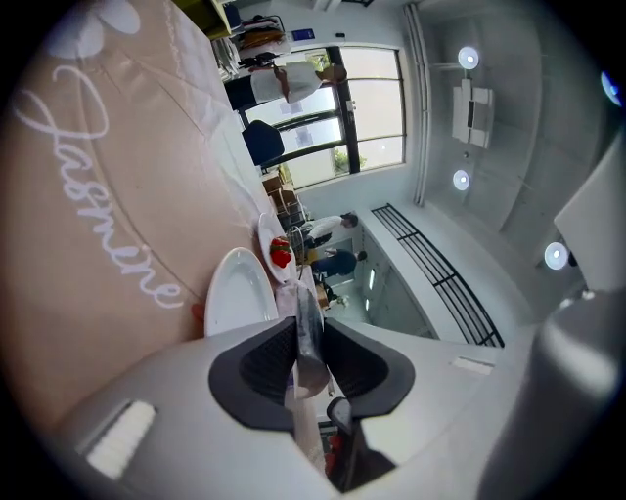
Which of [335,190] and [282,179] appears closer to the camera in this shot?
[282,179]

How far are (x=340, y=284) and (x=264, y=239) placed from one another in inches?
216.99

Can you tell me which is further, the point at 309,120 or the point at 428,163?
the point at 428,163

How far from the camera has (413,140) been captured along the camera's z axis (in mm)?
3231

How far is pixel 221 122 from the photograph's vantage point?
18.0 cm

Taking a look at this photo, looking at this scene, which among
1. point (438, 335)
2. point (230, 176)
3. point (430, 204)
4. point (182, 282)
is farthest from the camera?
point (430, 204)

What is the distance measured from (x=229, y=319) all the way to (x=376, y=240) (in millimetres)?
4049

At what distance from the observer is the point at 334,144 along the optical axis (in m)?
3.332

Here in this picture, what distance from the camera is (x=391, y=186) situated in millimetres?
4148

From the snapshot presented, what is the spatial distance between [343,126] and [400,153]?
2028 millimetres

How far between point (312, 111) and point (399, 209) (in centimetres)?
377.7

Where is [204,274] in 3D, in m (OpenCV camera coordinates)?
(-0.088, 0.023, 0.103)

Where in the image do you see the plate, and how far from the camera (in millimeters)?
[236,294], 132 millimeters

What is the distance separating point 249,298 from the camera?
0.502 ft

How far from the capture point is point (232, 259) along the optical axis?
0.130m

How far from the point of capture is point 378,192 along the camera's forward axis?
4.249 m

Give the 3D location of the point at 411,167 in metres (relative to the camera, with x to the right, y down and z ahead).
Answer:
(3.041, -2.485, 3.785)

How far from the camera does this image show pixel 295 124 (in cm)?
284.2
